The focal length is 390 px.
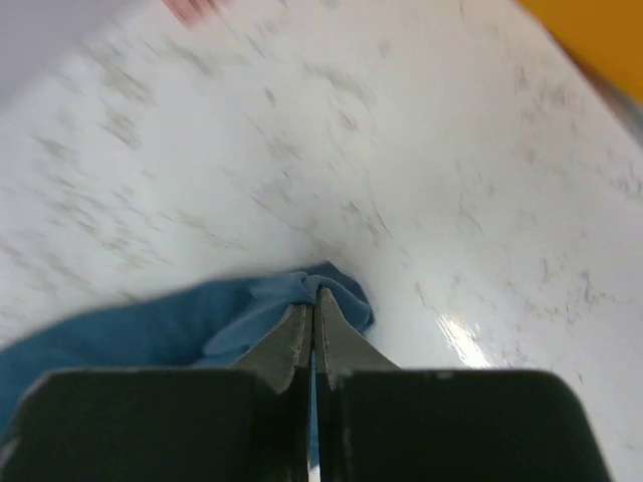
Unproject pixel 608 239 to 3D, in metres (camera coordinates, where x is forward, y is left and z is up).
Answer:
(0.298, -0.222, 0.002)

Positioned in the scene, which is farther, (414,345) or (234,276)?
(234,276)

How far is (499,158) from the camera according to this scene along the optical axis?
1.052ft

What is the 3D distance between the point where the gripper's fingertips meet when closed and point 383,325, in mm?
191

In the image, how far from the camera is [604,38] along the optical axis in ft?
0.954

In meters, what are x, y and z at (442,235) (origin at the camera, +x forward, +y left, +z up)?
(0.324, -0.101, 0.005)

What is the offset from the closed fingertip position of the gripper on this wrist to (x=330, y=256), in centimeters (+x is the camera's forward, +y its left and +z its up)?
(19.2, -1.1, 0.8)

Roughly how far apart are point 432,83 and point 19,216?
0.439m

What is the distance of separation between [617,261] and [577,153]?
89mm

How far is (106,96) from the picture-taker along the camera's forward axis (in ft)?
1.337

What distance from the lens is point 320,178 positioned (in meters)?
0.350

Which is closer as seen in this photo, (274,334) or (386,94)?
(274,334)

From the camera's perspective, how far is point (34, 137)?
1.382ft

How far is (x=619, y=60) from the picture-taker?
0.963ft

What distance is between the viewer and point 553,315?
300 mm

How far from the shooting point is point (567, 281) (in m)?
0.301

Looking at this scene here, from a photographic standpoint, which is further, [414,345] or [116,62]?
[116,62]

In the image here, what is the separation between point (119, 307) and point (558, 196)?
0.393 meters

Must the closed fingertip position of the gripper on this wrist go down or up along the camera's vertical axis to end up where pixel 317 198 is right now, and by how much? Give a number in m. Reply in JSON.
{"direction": "up", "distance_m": 0.059}

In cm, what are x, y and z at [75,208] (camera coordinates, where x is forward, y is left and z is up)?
(40.1, 25.1, 3.4)

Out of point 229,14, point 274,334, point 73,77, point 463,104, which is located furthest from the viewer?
point 73,77

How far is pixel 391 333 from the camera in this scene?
1.061ft

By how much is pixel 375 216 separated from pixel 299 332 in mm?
248

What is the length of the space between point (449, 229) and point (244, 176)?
18.9 cm

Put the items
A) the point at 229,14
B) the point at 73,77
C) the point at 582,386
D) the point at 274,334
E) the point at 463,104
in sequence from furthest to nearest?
the point at 73,77, the point at 229,14, the point at 463,104, the point at 582,386, the point at 274,334

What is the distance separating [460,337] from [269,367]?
0.885 feet

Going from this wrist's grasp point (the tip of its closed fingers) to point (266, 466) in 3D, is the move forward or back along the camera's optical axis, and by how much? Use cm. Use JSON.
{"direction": "back", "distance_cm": 10.4}
